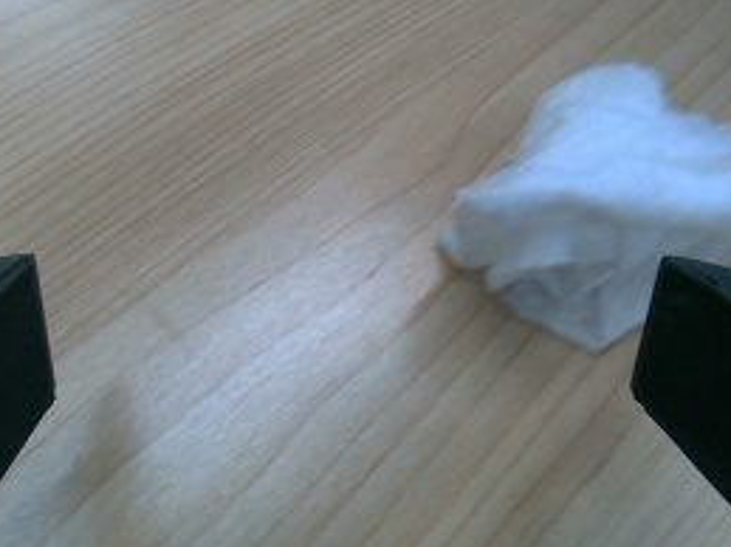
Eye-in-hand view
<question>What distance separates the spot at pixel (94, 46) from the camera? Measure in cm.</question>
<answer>approx. 15 cm</answer>
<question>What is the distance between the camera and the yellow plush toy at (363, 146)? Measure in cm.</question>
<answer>No yellow plush toy in view, so I can't say.</answer>
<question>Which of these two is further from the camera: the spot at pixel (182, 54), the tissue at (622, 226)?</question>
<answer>the spot at pixel (182, 54)</answer>
